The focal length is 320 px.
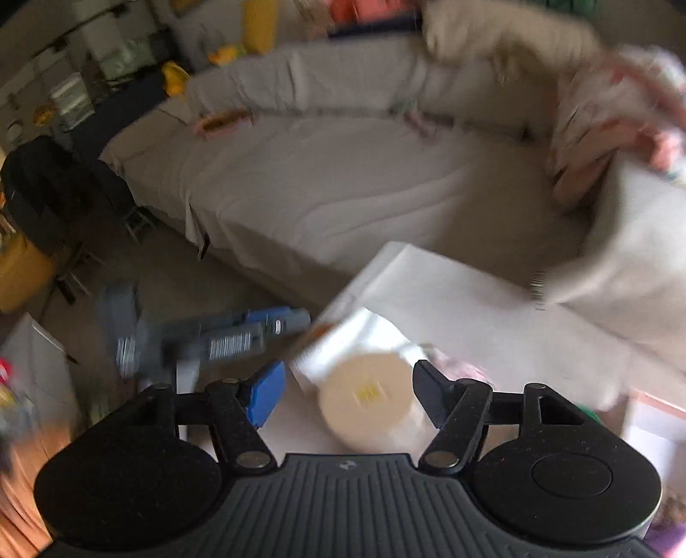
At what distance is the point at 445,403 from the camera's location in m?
0.095

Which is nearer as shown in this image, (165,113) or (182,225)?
(182,225)

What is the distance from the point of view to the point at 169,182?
107.1 cm

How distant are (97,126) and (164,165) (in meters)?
0.927

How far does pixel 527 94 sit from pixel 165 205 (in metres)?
1.357

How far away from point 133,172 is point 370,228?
156.6 centimetres

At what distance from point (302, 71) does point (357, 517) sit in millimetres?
1329

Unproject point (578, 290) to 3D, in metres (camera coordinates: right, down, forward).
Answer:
(0.226, 0.000, 0.255)

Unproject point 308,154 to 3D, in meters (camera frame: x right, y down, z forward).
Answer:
(-0.114, -0.381, 0.837)

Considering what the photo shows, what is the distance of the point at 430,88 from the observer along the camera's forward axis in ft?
2.546

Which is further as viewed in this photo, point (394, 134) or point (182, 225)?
point (182, 225)

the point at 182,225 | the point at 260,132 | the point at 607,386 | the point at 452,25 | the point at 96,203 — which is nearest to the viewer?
the point at 607,386

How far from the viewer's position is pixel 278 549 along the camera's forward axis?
34 millimetres

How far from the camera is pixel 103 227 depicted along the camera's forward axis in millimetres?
2046

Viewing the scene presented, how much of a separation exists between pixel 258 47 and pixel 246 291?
44.33 inches

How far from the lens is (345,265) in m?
0.572

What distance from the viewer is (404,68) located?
30.62 inches

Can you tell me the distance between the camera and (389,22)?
695mm

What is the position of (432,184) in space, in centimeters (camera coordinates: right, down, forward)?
(17.3, -21.7, 61.6)

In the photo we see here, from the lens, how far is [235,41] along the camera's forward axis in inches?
50.79

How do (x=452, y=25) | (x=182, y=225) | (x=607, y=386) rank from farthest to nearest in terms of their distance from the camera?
(x=182, y=225)
(x=452, y=25)
(x=607, y=386)

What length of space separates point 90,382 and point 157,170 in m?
1.057

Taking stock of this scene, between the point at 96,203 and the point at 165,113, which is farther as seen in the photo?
the point at 96,203
